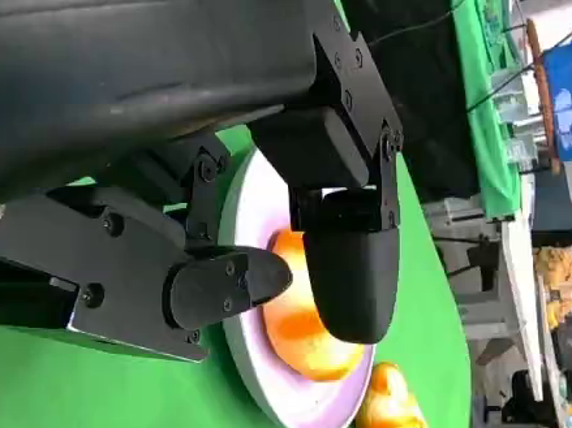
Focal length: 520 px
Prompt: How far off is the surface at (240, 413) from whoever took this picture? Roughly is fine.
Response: approx. 27 cm

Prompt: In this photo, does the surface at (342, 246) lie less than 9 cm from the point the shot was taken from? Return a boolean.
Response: false

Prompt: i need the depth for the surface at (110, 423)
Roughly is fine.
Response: approx. 20 cm

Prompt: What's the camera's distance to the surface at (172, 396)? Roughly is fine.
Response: approx. 23 cm

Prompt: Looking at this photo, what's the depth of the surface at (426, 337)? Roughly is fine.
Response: approx. 60 cm

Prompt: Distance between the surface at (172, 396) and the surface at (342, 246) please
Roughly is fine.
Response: approx. 12 cm

